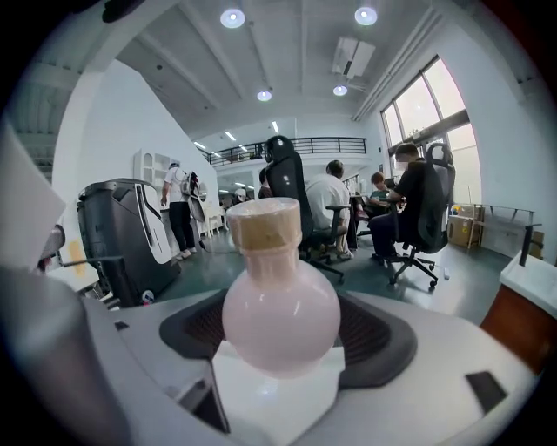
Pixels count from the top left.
Note to self: check how much farther the spot at pixel (339, 168) is from the camera than the spot at pixel (328, 234). Reply in plain English. About 0.30 m further away.
Distance of the spot at pixel (339, 133) from the lens? Reply in plain English. The spot at pixel (339, 133) sits about 5.27 m away.
Depth of the spot at pixel (226, 110) from the viewer? Reply in plain English. Close to 4.85 m.
Is the spot at pixel (252, 163) more remote from the camera than the spot at pixel (188, 145)? Return a boolean. True
Find the distance between the spot at pixel (284, 130) and the camera. Reply in plain English. Close to 5.62 m.
Please determine how far apart the spot at pixel (252, 163) and the spot at pixel (188, 145) are. Reply in plain English. The distance is about 3.32 m.
